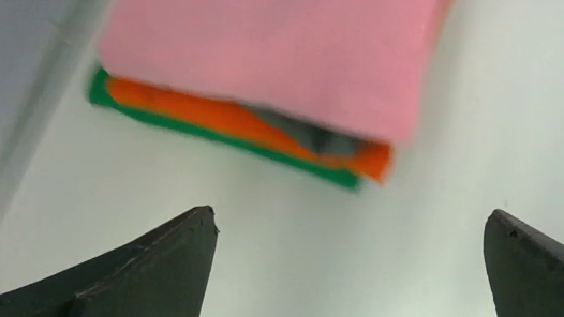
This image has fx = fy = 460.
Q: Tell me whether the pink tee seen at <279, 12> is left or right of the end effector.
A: left
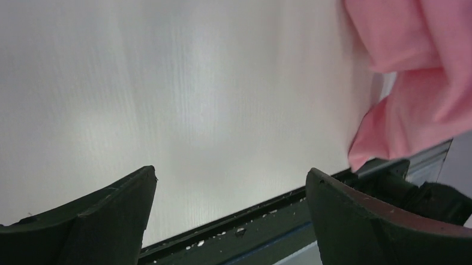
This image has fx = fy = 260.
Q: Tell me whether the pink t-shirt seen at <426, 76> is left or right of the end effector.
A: right
